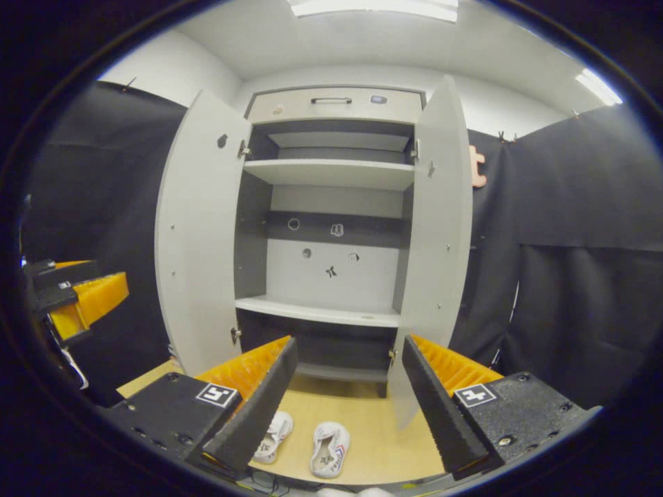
**If I'm looking through this camera, how far away is the surface at (x=302, y=393)? I need it in millimetres. A rough figure will do. Return JSON.**
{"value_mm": 559}

**Length of the straight line joining the surface at (x=423, y=214) and the surface at (x=503, y=337)? I need it in millimetres. A rough figure will do. Return JSON.**
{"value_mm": 1080}

**In this picture, how far from the camera is the surface at (x=351, y=363)? I need it in millimetres. A rough figure will do. Return JSON.**
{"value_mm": 601}

**What distance is there between the surface at (x=302, y=393) and the surface at (x=463, y=264)? I need it in millimetres. A rough figure will do. Return JSON.**
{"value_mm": 655}

**Which of the surface at (x=293, y=285) or the surface at (x=353, y=419) is the shorter distance from the camera? Return JSON.**
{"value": "surface at (x=353, y=419)"}

**Do you think the surface at (x=503, y=337) or the surface at (x=463, y=264) is closer to the camera? Return JSON.**
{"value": "surface at (x=463, y=264)"}

**need distance the surface at (x=293, y=285) to the surface at (x=353, y=419)
I need it in millimetres. A rough figure will do. Return JSON.**
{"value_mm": 580}

**How far is the surface at (x=423, y=214) from me, looking through this camera? I need it in millimetres. A rough figure will do. Return JSON.**
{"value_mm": 423}

